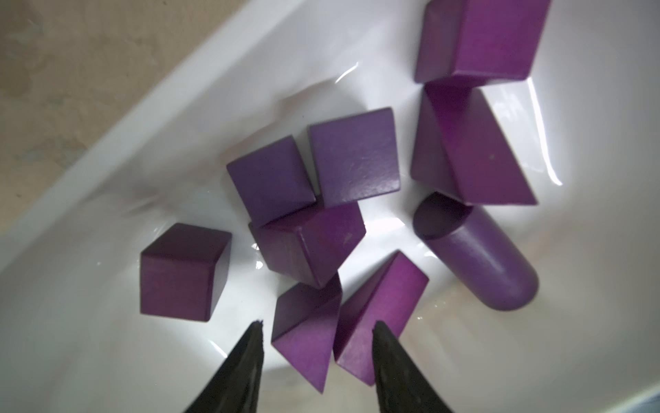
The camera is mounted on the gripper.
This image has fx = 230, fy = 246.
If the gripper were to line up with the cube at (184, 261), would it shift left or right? left
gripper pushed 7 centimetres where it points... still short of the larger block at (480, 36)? no
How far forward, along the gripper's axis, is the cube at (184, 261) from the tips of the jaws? 1.0 centimetres
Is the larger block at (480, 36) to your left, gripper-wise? no
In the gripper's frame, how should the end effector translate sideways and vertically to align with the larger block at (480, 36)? 5.3 centimetres to the right and 9.9 centimetres up
